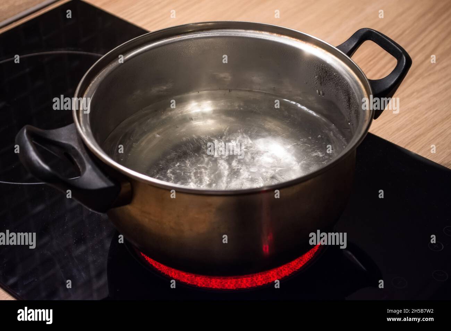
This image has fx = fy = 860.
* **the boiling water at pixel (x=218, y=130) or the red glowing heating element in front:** the red glowing heating element
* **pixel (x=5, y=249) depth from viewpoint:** 68 centimeters
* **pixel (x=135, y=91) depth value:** 71 centimeters
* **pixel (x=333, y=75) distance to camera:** 66 centimeters
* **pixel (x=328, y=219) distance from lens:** 60 centimeters
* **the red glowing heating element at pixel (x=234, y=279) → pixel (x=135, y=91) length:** 18 centimeters
